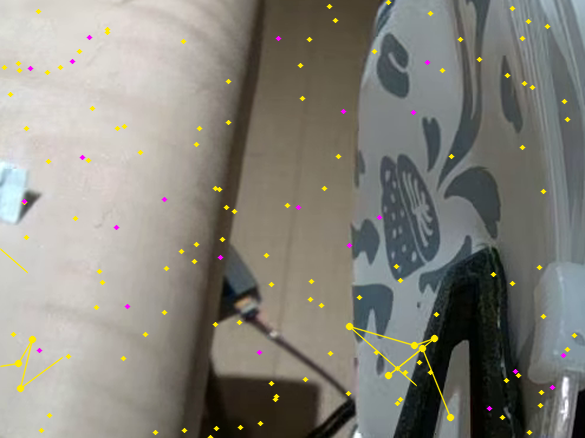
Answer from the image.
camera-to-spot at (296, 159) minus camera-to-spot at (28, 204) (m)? 0.945
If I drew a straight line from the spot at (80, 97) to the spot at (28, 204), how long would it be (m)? 0.051
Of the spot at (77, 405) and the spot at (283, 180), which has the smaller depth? spot at (77, 405)
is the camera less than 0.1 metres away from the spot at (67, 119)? No.
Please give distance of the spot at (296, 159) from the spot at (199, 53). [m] 0.893
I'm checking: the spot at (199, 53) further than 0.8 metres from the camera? No.
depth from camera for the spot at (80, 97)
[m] 0.316
